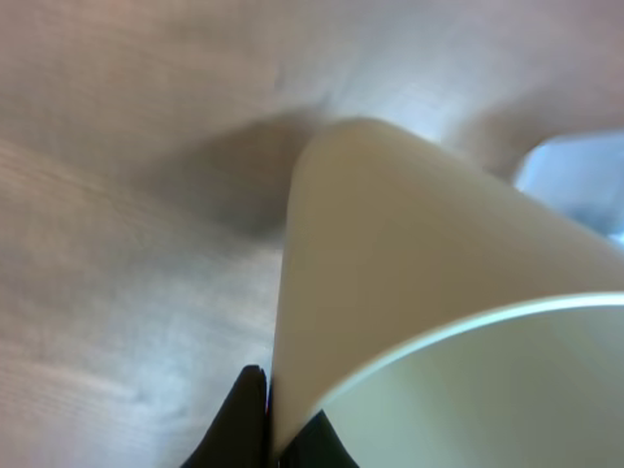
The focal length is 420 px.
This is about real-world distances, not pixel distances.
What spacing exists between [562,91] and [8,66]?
0.394m

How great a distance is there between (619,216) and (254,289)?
0.940 feet

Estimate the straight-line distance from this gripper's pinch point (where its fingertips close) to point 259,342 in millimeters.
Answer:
258

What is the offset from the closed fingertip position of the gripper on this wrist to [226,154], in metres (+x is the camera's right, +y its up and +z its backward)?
(-0.053, 0.093, -0.211)

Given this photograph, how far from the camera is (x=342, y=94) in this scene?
0.303 m

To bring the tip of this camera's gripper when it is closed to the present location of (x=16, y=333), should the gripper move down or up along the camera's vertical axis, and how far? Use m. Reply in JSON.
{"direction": "down", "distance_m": 0.048}

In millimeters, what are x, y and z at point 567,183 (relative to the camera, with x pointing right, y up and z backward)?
(191, 38, -332)

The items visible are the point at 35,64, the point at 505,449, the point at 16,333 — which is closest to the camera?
the point at 505,449

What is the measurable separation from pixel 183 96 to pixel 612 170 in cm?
32.1

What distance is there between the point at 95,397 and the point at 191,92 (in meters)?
0.265

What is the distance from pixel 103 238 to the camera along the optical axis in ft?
1.025

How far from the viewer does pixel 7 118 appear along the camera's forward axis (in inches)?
11.24

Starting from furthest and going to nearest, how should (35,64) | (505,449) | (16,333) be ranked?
(16,333), (35,64), (505,449)

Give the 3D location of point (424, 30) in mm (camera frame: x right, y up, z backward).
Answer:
(77, 140, -297)

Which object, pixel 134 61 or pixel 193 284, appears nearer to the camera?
pixel 134 61

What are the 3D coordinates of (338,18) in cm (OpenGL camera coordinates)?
(1.8, 14.7, -29.0)

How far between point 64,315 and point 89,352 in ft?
0.124

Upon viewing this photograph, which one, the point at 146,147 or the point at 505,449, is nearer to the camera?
the point at 505,449

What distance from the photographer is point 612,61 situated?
31.4cm

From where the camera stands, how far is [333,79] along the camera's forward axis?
11.80 inches

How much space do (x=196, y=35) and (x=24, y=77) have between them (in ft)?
0.416

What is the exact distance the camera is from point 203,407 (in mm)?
355

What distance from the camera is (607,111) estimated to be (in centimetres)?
32.2

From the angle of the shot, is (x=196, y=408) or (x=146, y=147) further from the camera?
(x=196, y=408)

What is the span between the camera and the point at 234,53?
0.290 metres

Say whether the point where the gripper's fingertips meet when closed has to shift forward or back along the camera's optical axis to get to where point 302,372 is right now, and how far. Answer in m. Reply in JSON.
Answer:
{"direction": "back", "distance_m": 0.023}

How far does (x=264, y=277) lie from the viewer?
1.086 ft
